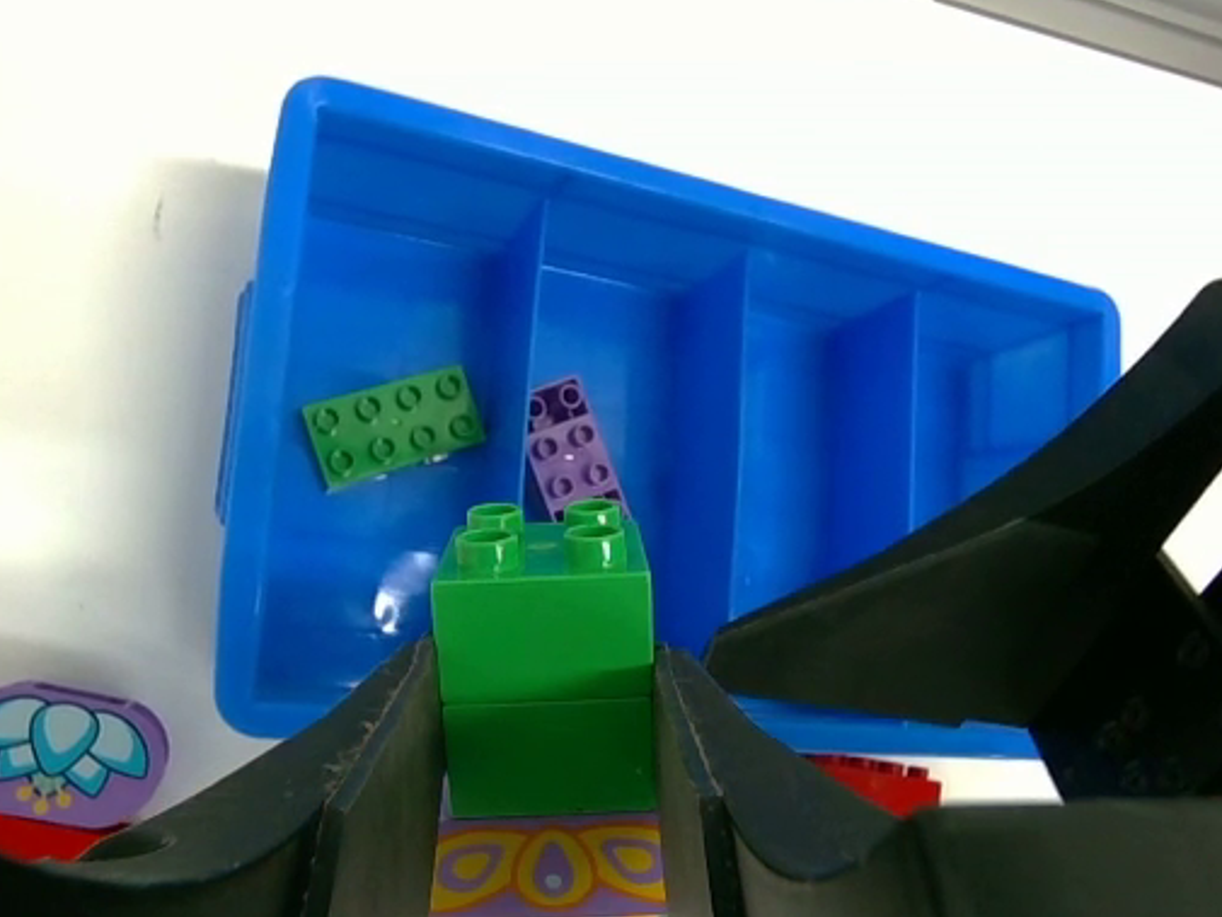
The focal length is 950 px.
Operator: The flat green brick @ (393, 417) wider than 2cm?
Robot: Yes
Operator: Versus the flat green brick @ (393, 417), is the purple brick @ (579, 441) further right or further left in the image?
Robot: Right
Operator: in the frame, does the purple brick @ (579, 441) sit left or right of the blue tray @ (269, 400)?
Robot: Right
